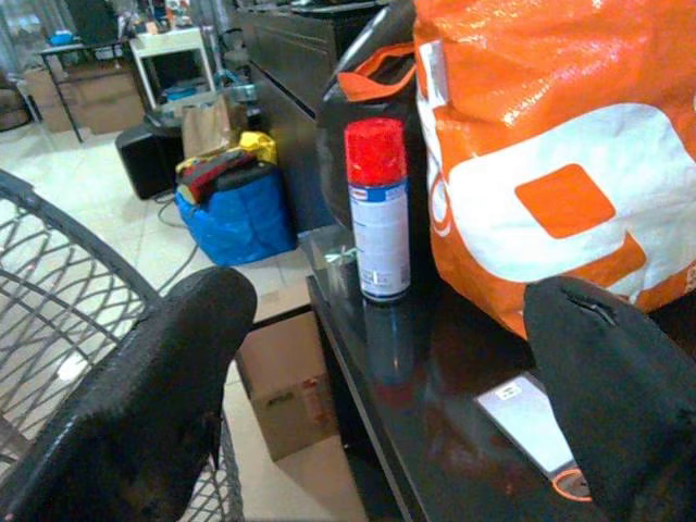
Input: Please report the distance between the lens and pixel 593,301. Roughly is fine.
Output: Roughly 3 in from the viewpoint.
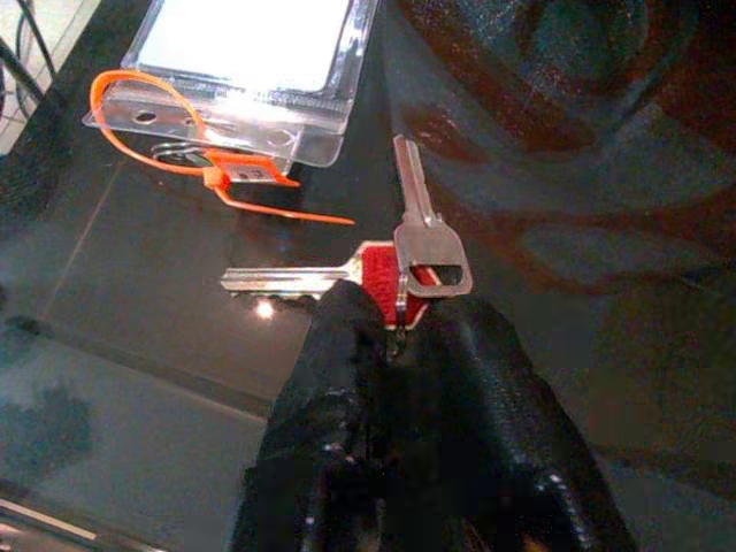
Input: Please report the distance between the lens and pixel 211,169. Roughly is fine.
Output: Roughly 5 in from the viewpoint.
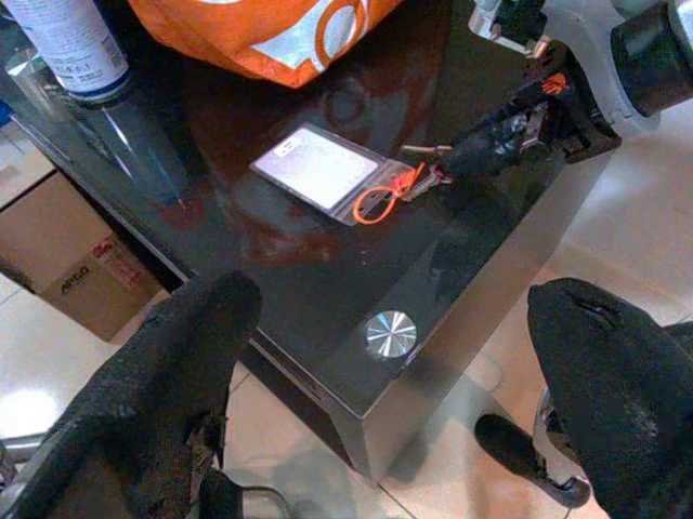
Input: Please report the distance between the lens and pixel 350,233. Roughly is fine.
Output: Roughly 12 in from the viewpoint.
